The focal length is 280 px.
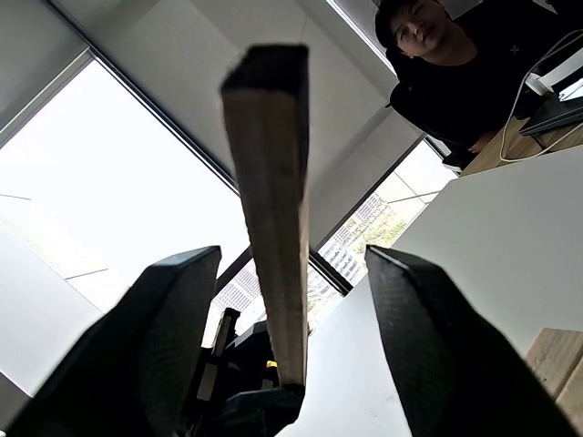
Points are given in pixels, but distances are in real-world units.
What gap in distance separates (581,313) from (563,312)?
1.4 cm

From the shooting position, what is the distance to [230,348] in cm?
20.1

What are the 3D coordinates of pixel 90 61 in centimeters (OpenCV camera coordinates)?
(-105.0, -90.8, 143.9)

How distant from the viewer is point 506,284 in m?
0.32

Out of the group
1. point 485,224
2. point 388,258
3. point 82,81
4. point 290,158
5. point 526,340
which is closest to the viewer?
point 290,158

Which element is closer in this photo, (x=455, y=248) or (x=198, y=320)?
(x=198, y=320)

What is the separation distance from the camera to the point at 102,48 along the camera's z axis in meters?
1.41

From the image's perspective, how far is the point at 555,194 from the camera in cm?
36.5

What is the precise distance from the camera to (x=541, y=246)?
1.053ft

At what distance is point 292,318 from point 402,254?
4.2 centimetres

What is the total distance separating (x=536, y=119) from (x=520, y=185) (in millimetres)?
196

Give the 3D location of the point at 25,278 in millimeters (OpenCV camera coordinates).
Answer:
(-1084, 178, 1121)

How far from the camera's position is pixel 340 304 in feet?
2.03

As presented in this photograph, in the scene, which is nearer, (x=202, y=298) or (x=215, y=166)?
(x=202, y=298)

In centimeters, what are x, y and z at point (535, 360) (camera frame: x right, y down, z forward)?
(19.2, 9.9, 21.6)

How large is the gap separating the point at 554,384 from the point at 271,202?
0.26 meters

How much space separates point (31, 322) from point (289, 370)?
4.190ft

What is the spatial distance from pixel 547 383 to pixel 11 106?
2.11 m

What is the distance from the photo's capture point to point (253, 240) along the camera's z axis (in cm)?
6.9

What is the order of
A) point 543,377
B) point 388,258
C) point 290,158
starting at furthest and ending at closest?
point 543,377
point 388,258
point 290,158

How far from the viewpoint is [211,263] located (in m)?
0.10

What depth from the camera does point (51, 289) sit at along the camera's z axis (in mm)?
1189

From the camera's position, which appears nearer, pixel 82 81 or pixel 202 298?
pixel 202 298
